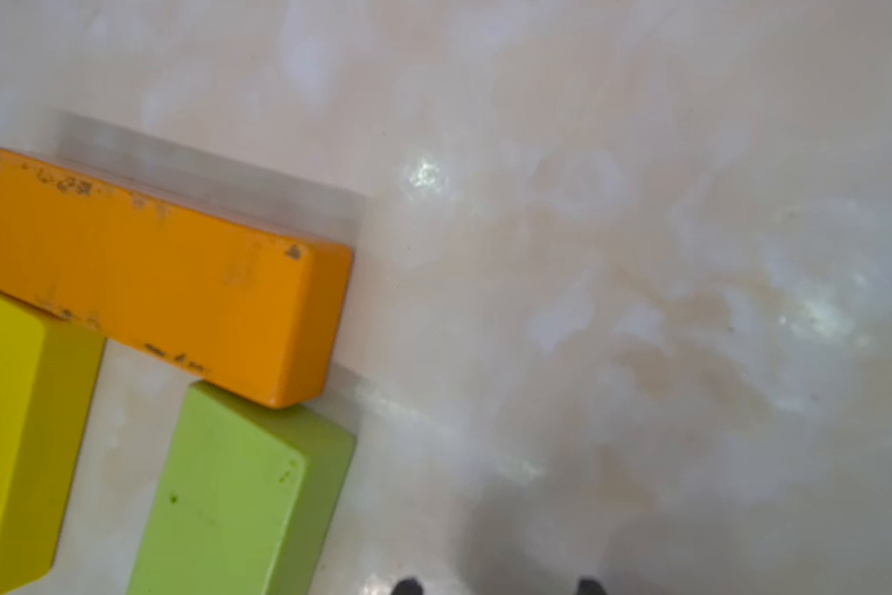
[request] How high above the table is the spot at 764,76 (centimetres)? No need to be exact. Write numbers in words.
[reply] Zero centimetres
